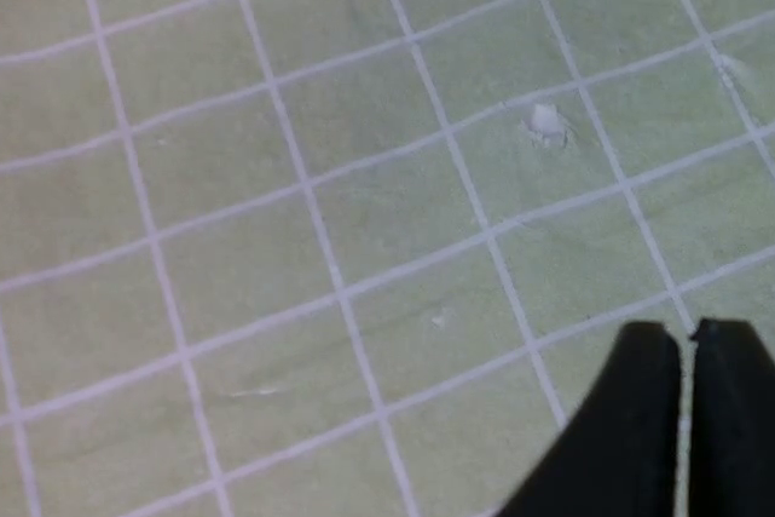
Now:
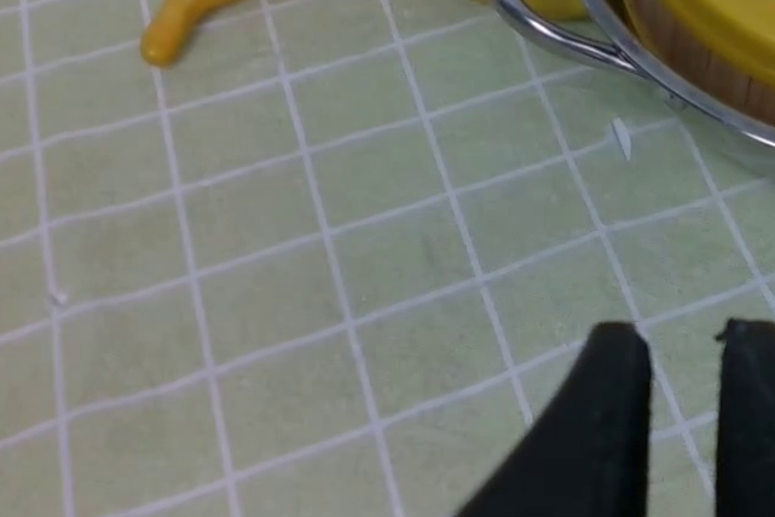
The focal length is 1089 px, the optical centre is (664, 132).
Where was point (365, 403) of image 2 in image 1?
[293, 163]
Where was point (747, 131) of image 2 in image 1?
out of view
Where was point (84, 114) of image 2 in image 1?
out of view
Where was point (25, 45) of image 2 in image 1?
out of view
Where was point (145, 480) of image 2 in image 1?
[62, 240]
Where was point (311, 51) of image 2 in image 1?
out of view
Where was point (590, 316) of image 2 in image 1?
[527, 75]
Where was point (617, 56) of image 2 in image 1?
out of view
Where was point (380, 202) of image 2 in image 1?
out of view
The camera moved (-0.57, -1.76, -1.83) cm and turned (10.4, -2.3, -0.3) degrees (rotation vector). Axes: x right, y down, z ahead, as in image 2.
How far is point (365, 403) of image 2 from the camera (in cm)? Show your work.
Match in image 1: (293, 163)
Lens distortion: small
With the camera's turn undone = (293, 163) rotated by (-10.4, 2.3, 0.3) degrees = (333, 361)
Parallax in y = 361 - 403 = -42 px
Pixels from centre = 361 - 132 = 229 px
Depth = (focal length × move down - pixels from centre × move ahead) / parallax = (1089 × (-1.76) - 229 × (-1.83)) / (-42) = (-1916.64 - (-419.07)) / (-42) = -1497.57 / (-42) = 35.7 cm
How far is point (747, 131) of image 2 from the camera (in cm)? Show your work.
Match in image 1: out of view, so can't triangulate
Depth by eye ≈ 34.2 cm
